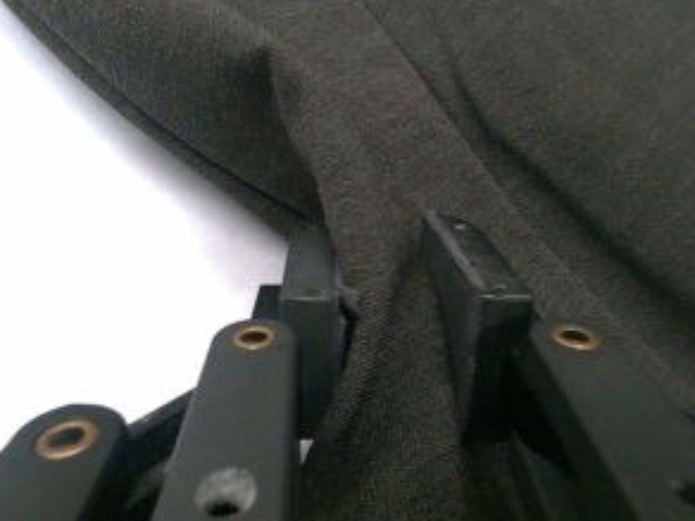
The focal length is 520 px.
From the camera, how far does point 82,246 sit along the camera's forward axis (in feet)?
0.393

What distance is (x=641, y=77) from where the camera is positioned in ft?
0.311

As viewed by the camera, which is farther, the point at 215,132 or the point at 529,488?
the point at 215,132

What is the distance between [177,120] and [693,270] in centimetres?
10.2

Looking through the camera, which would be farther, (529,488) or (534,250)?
(534,250)

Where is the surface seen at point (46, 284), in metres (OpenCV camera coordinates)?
(-0.068, 0.005, 0.115)

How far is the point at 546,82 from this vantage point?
0.320 feet

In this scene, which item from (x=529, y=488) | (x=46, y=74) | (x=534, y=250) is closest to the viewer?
(x=529, y=488)

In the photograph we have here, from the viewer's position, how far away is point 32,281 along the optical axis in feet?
0.376

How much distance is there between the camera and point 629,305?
0.093 meters

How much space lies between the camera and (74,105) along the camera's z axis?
0.131 metres

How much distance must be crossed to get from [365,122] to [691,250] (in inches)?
2.41

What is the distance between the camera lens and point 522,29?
0.330ft

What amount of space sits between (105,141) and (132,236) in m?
0.026

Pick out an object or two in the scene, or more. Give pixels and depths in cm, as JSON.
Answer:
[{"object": "dark skirt", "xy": [539, 110], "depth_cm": 9.7}]

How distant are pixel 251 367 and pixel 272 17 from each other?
0.090 m

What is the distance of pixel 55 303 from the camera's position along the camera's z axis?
0.369ft

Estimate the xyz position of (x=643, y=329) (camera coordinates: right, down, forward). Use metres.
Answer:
(0.052, 0.012, 0.092)
